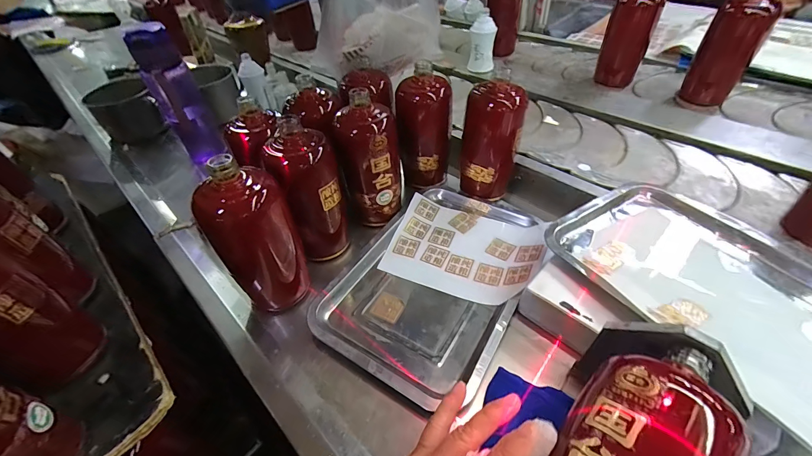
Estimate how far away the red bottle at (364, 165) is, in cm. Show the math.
Endpoints: (357, 87), (379, 226)
Actual size ≈ 19.2 cm
Size in pixels = √((379 − 357)² + (226 − 87)²) = 141 px
Focal length ≈ 340 px
Depth = focal length × actual size / size in pixels = 340 × 19.2 / 141 = 46.3 cm
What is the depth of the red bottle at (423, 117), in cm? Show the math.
Endpoints: (423, 60), (423, 189)
Actual size ≈ 20.1 cm
Size in pixels = 189 − 60 = 129 px
Depth = focal length × actual size / size in pixels = 340 × 20.1 / 129 = 53.0 cm
